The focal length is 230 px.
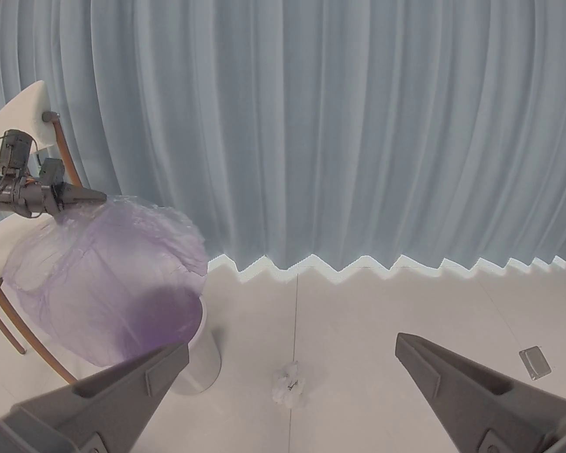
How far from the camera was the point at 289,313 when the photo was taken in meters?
0.714

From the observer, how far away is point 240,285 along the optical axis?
828 mm

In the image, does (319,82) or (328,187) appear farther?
(328,187)

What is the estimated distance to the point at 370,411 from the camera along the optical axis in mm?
434

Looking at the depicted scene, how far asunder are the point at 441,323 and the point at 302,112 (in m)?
0.791

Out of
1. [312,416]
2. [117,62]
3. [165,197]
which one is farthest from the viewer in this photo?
[165,197]

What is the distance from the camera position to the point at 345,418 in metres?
0.429

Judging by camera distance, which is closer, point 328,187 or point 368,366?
point 368,366

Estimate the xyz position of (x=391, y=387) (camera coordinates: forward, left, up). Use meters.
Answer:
(0.475, -0.284, -0.425)

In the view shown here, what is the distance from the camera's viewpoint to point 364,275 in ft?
2.708

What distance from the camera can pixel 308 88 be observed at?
0.563m

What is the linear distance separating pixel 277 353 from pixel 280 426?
0.204 meters

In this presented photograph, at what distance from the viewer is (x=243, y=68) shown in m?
0.558

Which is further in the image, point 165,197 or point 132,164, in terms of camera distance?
point 165,197

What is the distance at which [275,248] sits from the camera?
0.833 meters

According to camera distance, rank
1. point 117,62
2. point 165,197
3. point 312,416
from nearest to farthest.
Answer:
point 312,416, point 117,62, point 165,197

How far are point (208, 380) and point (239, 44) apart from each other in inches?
35.29

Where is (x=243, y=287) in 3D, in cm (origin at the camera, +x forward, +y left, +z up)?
(81.9, 14.6, -22.4)

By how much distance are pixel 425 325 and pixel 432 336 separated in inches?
1.76

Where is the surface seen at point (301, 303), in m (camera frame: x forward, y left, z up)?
(0.741, -0.063, -0.262)

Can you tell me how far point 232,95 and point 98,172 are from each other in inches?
23.04

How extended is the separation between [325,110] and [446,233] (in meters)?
0.600

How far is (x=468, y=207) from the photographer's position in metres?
0.642
